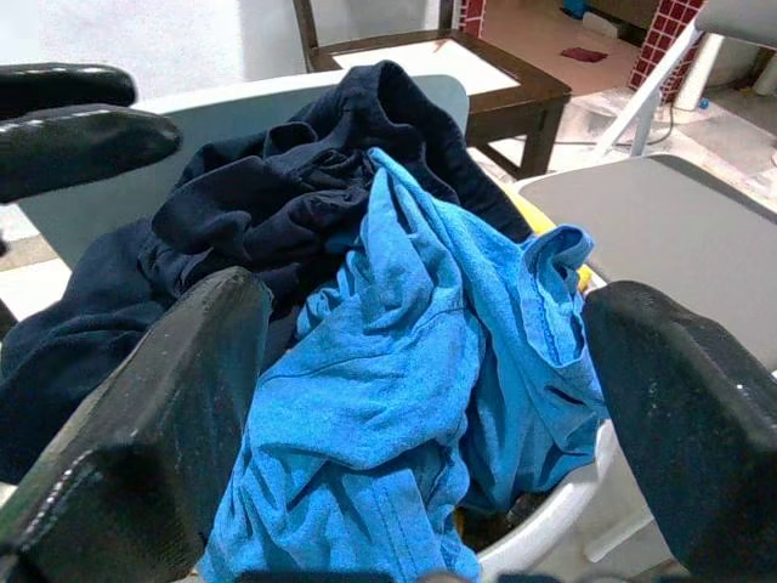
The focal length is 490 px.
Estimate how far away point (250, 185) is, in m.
0.257
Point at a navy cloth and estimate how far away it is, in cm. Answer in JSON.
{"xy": [435, 389], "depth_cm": 20.5}
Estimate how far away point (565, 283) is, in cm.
23.6
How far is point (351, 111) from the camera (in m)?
0.288
